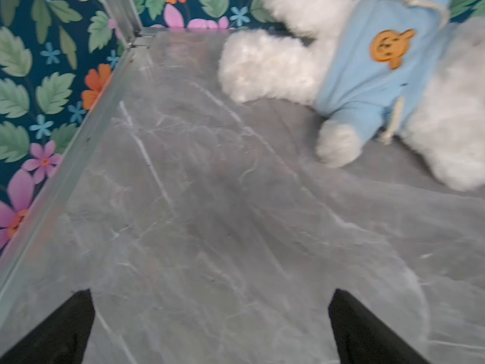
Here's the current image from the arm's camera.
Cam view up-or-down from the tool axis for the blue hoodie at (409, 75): Up
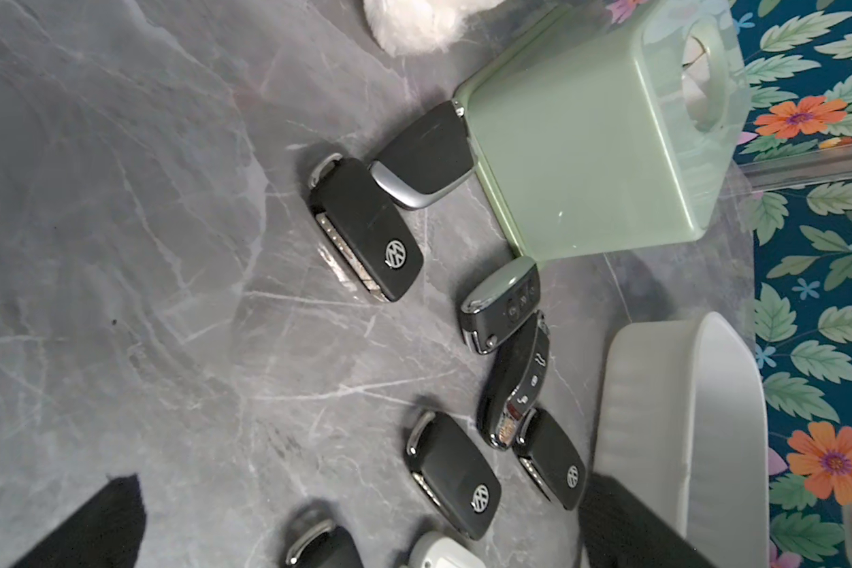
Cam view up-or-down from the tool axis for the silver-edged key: Up
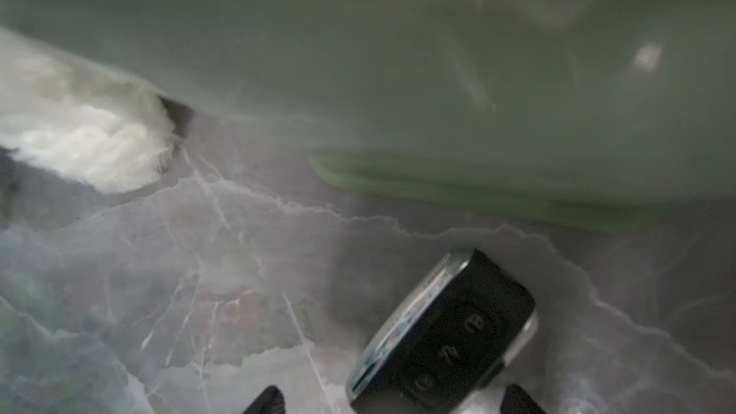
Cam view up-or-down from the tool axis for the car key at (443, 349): Up
